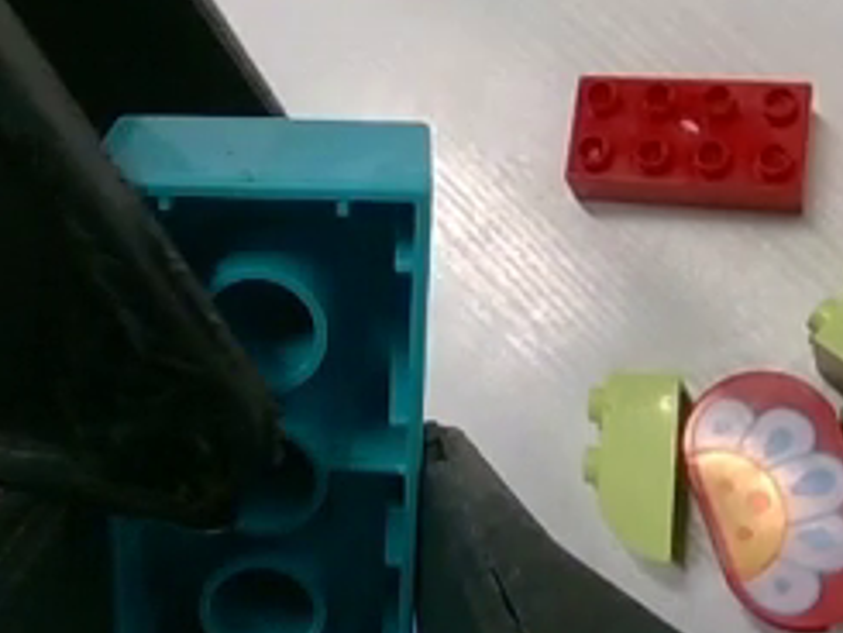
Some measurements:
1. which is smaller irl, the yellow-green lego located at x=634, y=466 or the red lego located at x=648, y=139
The yellow-green lego.
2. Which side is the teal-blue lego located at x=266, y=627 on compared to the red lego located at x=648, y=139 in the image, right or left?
Left.
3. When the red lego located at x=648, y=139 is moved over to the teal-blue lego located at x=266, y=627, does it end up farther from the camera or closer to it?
Closer.
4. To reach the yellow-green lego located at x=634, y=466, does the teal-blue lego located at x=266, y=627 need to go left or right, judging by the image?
Right.
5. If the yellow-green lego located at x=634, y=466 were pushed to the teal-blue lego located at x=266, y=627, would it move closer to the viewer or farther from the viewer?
Closer.
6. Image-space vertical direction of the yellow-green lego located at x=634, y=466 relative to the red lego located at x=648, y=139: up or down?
Down.
